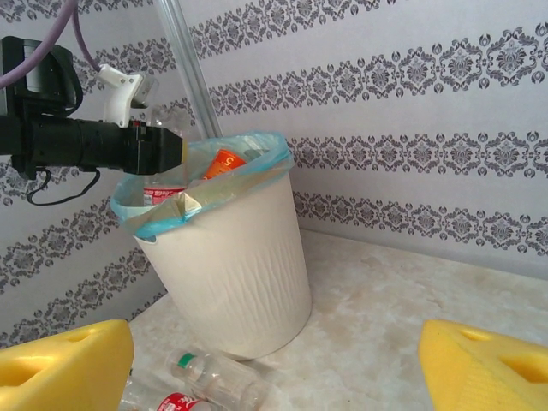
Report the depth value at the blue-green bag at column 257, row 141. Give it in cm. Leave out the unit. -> 58.2
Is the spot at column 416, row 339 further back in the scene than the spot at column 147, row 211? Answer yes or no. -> Yes.
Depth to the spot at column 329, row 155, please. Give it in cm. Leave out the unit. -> 69.4
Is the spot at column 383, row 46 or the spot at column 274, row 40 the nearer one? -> spot at column 383, row 46
